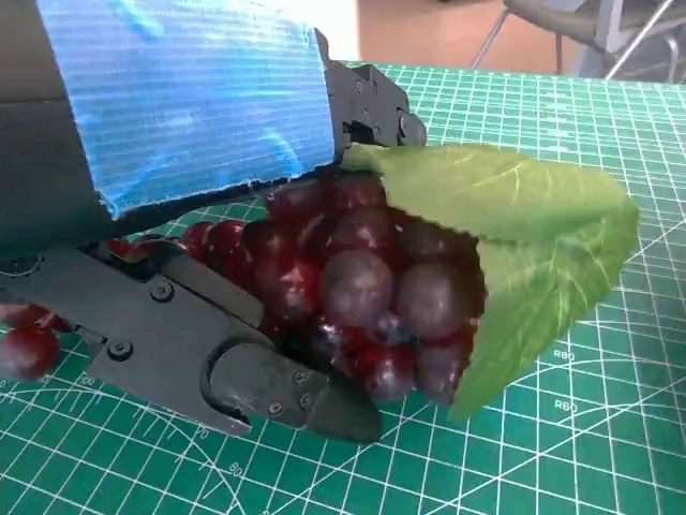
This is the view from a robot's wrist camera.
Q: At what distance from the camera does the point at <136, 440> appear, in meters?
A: The point at <136, 440> sits about 0.131 meters away.
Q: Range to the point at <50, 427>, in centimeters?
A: 13.5 centimeters from the camera.
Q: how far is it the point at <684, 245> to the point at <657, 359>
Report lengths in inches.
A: Around 2.6 inches.
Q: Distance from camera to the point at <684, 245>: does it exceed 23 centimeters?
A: No
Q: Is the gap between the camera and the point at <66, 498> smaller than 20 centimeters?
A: Yes
